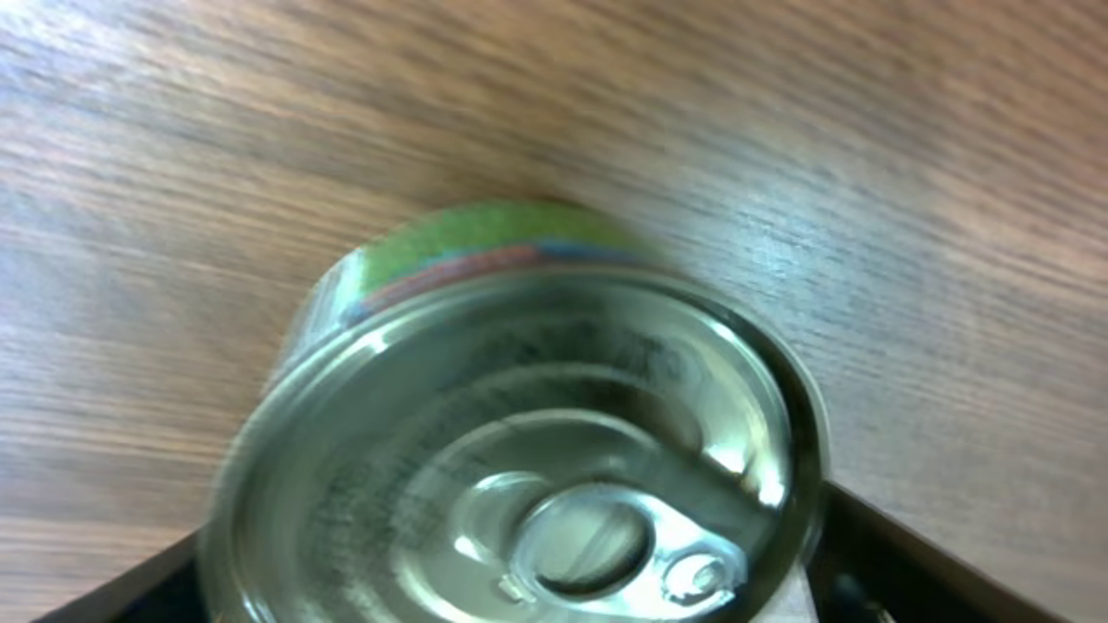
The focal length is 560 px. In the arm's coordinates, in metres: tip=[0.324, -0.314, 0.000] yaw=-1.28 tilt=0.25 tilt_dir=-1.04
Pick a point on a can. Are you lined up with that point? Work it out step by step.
Can: at (528, 450)
Where the gripper would land: (549, 510)
Offset right in the picture ≈ -0.007 m
Offset up in the picture ≈ 0.026 m
Picture right, in the arm's axes = (cos(yaw), sin(yaw)) = (cos(-1.28), sin(-1.28)) = (0.287, -0.958)
Picture up, in the arm's axes = (-sin(yaw), cos(yaw)) = (0.958, 0.287)
Move = offset right · picture right + offset up · picture up = -0.007 · (0.287, -0.958) + 0.026 · (0.958, 0.287) = (0.023, 0.014) m
Target = tip + move = (0.324, -0.314) + (0.023, 0.014) = (0.347, -0.300) m
Distance to move = √(0.023² + 0.014²) = 0.027 m
Lined up (within 0.02 m)? 0.027 ≥ 0.02, so no
